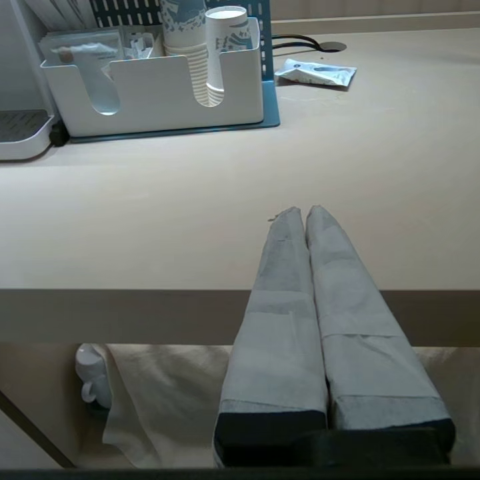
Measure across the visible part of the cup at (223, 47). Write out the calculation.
Real size ~ 5.9 cm
Edges: (207, 48), (252, 46)
Apparent size = sqrt((252 - 207)**2 + (48 - 46)**2) = 45 px
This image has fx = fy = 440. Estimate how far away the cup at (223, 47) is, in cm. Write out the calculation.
Depth = focal length * real size / apparent size = 440 * 5.9 / 45 = 57.7 cm
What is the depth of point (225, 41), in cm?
55.1
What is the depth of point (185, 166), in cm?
55.9
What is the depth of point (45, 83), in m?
0.588
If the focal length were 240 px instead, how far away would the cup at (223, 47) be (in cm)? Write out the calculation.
Depth = focal length * real size / apparent size = 240 * 5.9 / 45 = 31.5 cm
